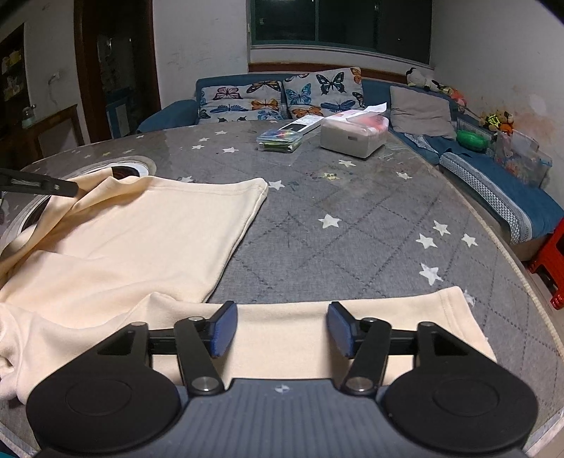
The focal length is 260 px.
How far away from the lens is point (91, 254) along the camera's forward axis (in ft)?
0.703

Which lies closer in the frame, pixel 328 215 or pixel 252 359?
pixel 252 359

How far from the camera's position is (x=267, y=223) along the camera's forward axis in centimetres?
25.7

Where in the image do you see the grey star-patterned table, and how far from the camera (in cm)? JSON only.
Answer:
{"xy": [353, 218], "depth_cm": 26.4}

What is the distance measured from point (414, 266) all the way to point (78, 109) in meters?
2.955

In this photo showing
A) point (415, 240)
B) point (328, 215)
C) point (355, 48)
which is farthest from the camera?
point (355, 48)

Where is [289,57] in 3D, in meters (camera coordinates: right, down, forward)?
(0.075, -1.770, 2.042)

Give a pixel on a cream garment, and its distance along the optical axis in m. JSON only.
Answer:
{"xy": [141, 240], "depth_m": 0.230}

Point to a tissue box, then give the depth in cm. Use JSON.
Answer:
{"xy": [354, 136], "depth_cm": 37.9}

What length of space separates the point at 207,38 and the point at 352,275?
7.437 ft

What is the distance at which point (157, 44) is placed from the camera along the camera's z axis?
1.528m

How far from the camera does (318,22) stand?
1.995 meters

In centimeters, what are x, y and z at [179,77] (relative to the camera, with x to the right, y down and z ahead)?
(-85.9, -140.2, 176.1)

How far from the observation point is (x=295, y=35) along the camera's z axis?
2095 mm

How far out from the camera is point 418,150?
146.0 cm

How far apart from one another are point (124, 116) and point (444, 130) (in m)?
3.730

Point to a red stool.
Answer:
[550,264]

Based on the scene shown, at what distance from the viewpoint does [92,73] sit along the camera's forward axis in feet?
5.404

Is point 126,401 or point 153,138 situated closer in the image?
point 126,401

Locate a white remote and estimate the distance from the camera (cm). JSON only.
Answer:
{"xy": [303, 123], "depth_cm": 51.2}

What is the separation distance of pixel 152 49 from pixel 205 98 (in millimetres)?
761

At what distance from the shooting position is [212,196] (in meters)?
0.285
